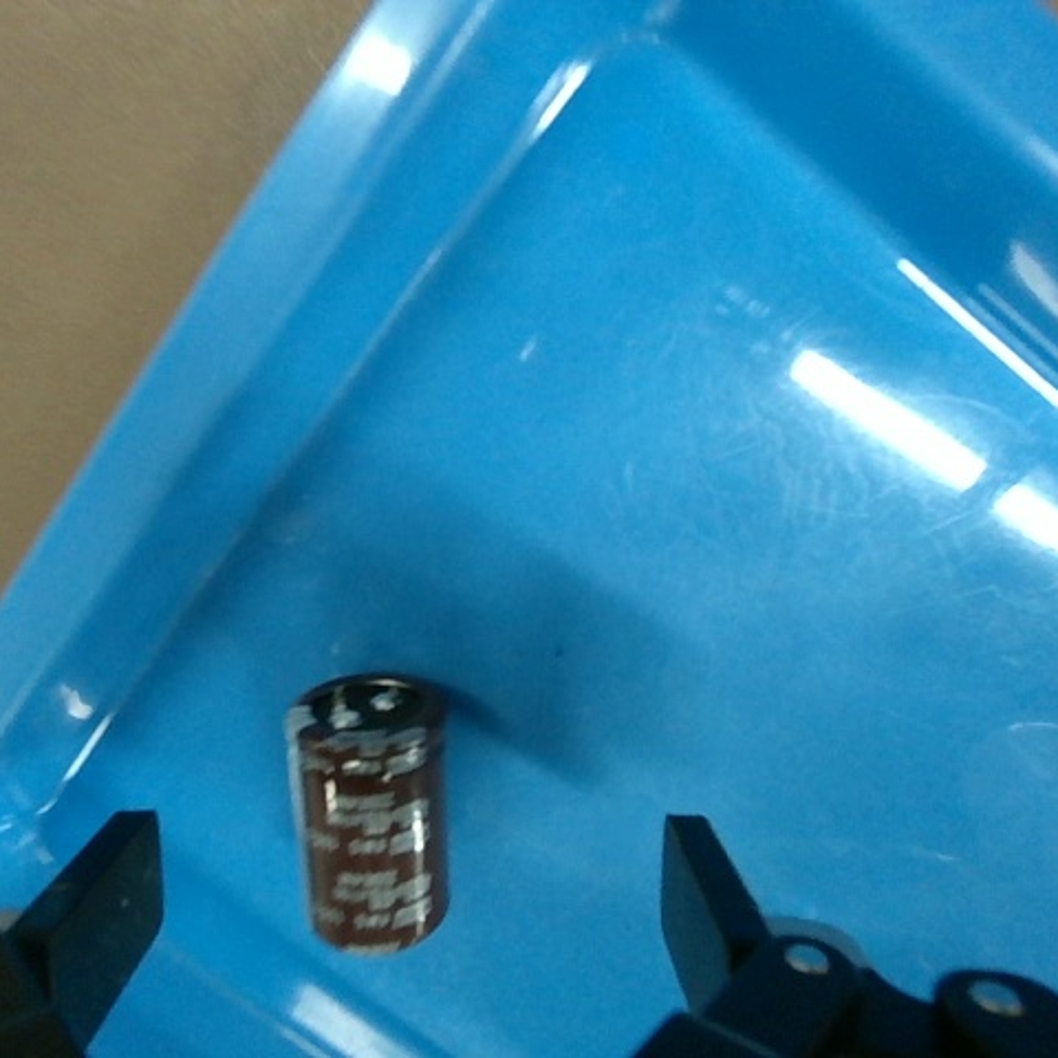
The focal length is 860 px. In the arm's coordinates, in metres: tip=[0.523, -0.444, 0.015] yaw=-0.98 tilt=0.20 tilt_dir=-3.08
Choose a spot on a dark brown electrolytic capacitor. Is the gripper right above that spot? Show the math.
Dark brown electrolytic capacitor: at (375, 823)
Where the gripper would land: (411, 861)
Error right in the image ≈ -0.004 m
Error up in the image ≈ 0.016 m
Image right, in the arm's axes = (cos(yaw), sin(yaw)) = (cos(-0.98), sin(-0.98)) = (0.557, -0.830)
Image up, in the arm's axes = (-sin(yaw), cos(yaw)) = (0.830, 0.557)
Move = error right × image right + error up × image up = -0.004 × (0.557, -0.830) + 0.016 × (0.830, 0.557) = (0.011, 0.012) m
New position = tip + move = (0.523, -0.444) + (0.011, 0.012) = (0.534, -0.432) m
Length of the move = √(0.011² + 0.012²) = 0.016 m
Lined up (within 0.02 m)? 0.016 < 0.02, so yes
